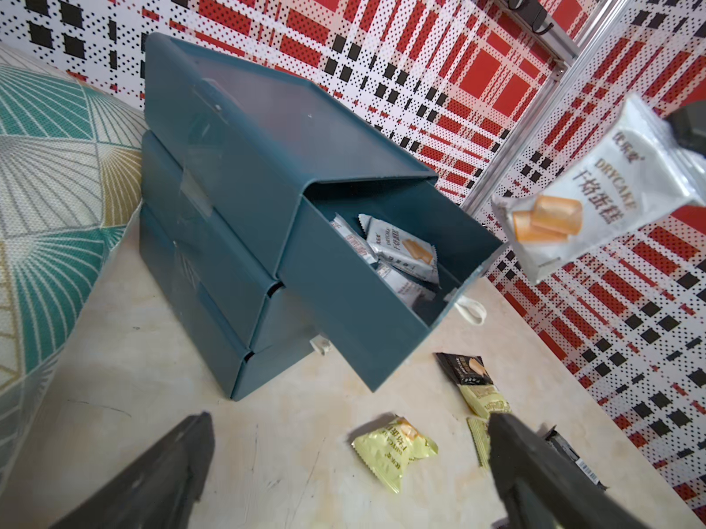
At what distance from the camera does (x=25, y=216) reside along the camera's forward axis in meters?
0.180

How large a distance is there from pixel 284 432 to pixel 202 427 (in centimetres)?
21.7

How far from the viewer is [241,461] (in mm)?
253

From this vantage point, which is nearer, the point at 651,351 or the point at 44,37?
the point at 44,37

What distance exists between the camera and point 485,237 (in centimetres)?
28.6

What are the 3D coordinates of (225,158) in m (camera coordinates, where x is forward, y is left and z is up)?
(0.197, 0.086, 0.066)

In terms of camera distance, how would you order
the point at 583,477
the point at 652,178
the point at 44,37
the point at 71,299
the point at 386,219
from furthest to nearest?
the point at 44,37 > the point at 386,219 > the point at 71,299 > the point at 652,178 > the point at 583,477

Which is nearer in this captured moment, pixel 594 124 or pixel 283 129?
pixel 283 129

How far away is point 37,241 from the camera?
7.07 inches

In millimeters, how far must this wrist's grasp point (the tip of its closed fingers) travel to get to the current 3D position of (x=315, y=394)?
249

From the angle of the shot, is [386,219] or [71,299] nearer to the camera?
[71,299]

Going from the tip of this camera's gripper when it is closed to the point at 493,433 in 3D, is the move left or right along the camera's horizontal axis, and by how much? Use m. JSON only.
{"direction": "right", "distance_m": 0.045}

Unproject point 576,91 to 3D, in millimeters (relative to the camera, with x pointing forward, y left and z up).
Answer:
(674, -500, 364)

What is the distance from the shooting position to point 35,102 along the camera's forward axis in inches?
8.80

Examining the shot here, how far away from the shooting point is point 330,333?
179 mm

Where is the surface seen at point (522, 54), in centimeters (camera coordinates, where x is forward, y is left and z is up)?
(62.4, -35.2, 41.3)

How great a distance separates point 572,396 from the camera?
21.24 inches

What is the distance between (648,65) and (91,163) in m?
0.898

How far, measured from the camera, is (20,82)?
0.735 ft

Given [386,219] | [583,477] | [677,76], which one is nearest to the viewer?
[583,477]

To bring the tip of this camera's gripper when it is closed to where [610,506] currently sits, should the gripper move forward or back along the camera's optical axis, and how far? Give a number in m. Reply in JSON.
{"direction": "back", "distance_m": 0.035}

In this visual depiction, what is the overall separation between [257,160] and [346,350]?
0.119m

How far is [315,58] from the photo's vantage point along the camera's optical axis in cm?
49.1

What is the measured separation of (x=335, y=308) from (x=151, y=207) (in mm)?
235

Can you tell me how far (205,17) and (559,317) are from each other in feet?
2.769

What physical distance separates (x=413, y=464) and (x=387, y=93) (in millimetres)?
577

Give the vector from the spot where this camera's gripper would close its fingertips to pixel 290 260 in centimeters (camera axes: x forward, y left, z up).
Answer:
(8.9, 3.7, 5.2)
